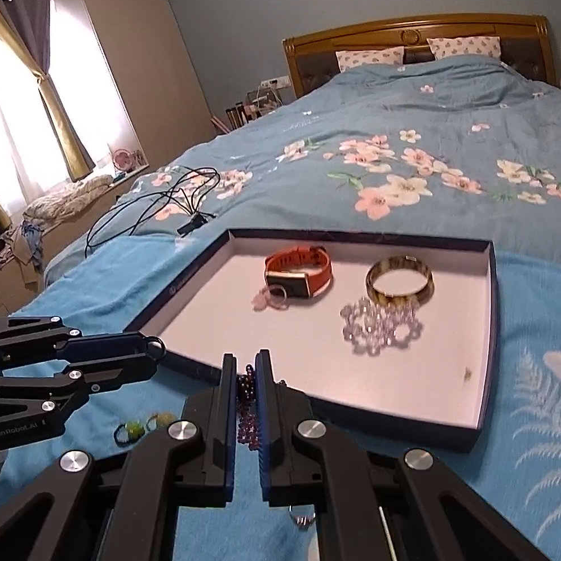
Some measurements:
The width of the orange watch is 6.3 cm.
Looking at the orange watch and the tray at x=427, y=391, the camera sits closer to the tray.
